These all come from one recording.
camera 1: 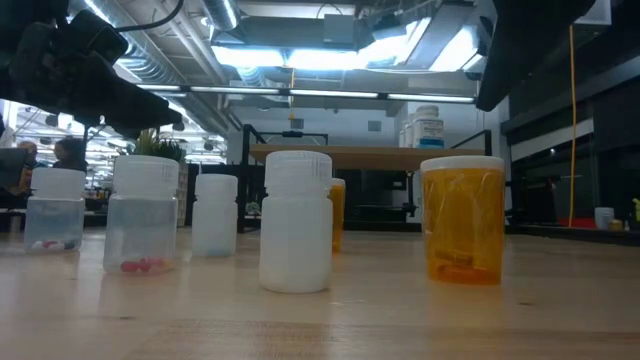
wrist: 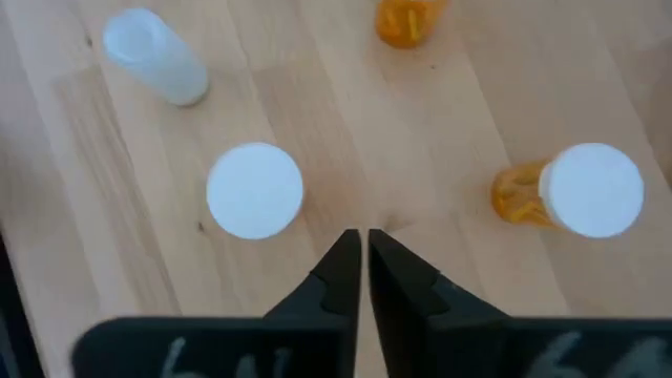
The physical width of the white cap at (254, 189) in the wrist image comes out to 4 centimetres.
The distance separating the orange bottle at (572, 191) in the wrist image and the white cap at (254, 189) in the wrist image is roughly 15 centimetres.
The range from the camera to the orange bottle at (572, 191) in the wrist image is 16 centimetres.
